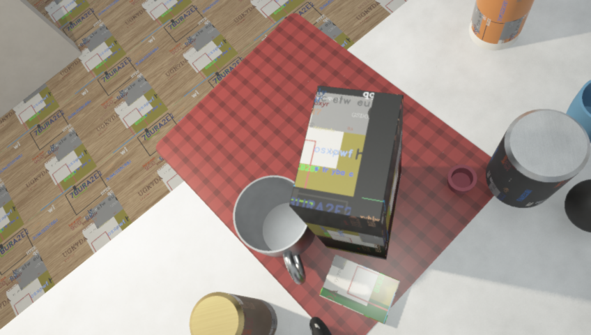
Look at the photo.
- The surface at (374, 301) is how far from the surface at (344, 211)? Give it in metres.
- About 0.210 m
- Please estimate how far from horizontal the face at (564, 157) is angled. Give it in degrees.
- About 0 degrees
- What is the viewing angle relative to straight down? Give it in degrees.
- About 22 degrees
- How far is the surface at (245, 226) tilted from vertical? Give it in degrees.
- About 3 degrees
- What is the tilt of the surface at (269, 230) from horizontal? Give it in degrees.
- About 0 degrees
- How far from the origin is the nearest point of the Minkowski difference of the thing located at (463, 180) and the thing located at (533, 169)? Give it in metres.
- About 0.012 m
